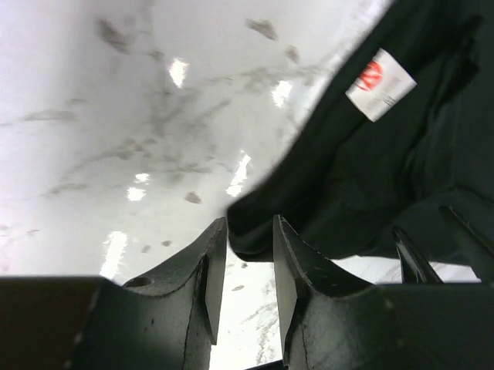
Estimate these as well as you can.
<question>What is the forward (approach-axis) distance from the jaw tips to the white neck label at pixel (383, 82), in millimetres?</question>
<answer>69 mm.</answer>
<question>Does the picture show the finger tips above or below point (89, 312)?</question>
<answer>Above.</answer>
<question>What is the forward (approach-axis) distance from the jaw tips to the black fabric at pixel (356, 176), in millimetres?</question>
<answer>58 mm.</answer>
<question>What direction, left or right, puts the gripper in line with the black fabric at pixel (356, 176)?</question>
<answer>Right.</answer>
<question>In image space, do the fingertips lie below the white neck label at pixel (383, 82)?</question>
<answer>Yes.</answer>
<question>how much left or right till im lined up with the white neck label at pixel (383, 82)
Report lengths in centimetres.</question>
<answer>7.5 cm to the right.</answer>
